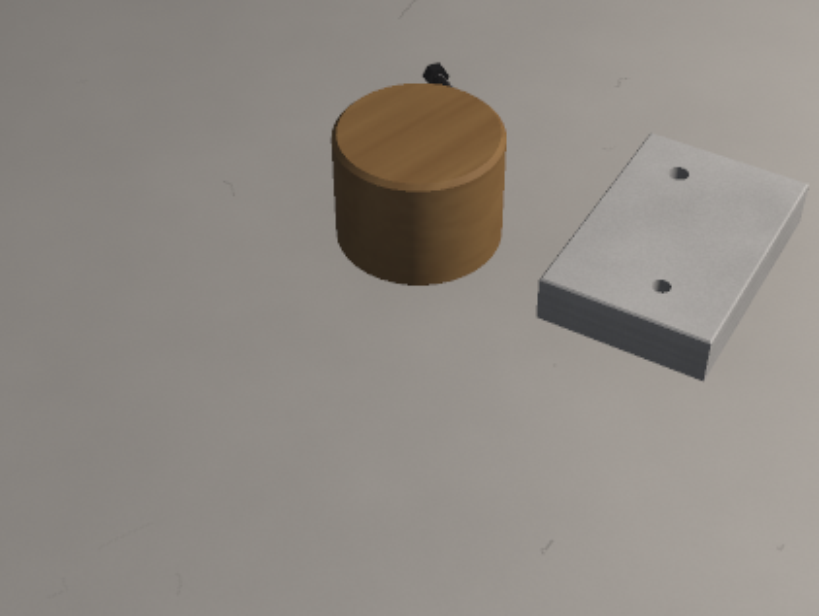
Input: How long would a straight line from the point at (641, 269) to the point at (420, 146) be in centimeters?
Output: 6 centimetres
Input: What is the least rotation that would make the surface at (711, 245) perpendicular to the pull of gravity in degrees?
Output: 0 degrees
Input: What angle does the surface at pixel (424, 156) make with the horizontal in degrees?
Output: 0 degrees
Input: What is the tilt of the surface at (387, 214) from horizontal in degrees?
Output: 90 degrees
